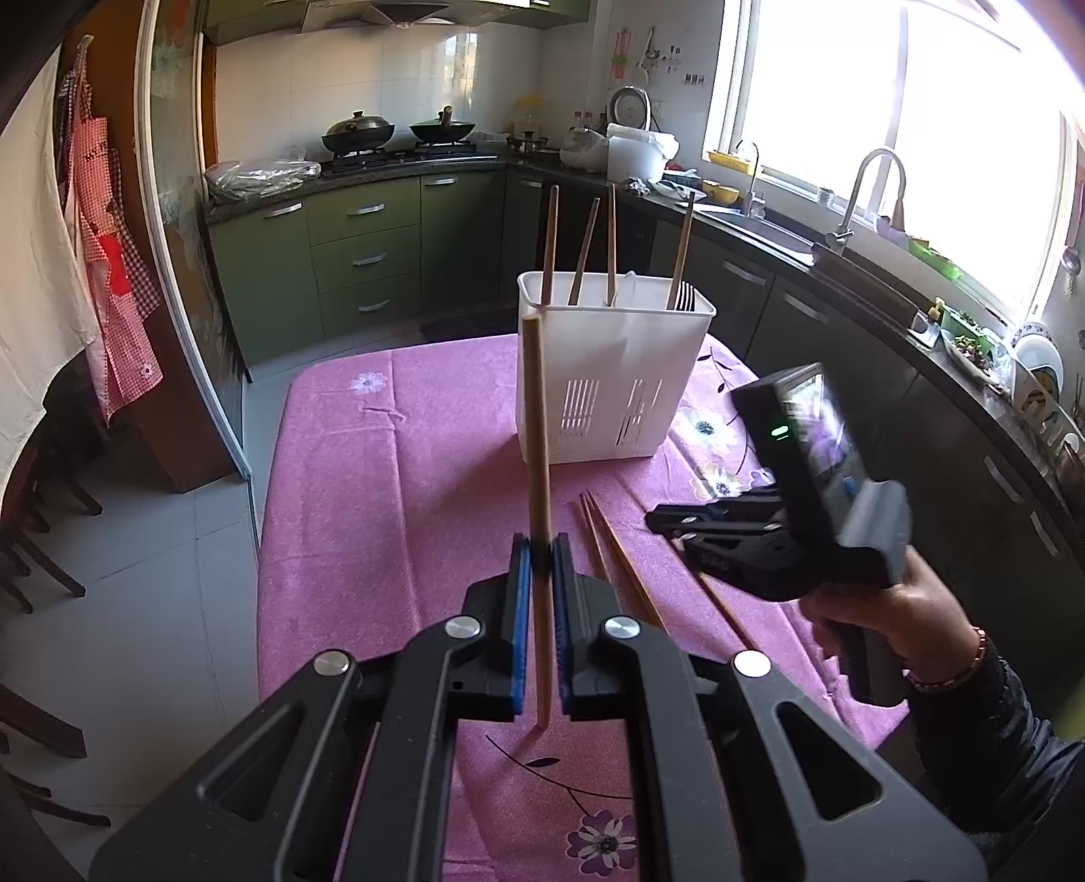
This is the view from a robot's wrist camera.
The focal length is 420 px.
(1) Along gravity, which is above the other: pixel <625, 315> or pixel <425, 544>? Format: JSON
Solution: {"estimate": "pixel <625, 315>"}
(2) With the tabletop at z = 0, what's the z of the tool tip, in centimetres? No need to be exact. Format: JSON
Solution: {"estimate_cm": 16}
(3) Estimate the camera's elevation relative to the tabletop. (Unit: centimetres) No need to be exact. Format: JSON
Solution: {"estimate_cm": 28}
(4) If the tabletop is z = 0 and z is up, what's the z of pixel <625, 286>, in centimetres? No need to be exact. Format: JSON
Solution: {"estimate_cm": 15}
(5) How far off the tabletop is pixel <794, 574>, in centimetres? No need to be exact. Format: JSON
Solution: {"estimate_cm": 15}
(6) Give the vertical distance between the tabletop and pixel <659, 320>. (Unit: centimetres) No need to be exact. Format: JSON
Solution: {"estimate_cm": 15}
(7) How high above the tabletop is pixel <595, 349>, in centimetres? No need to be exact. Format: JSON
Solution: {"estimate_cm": 12}
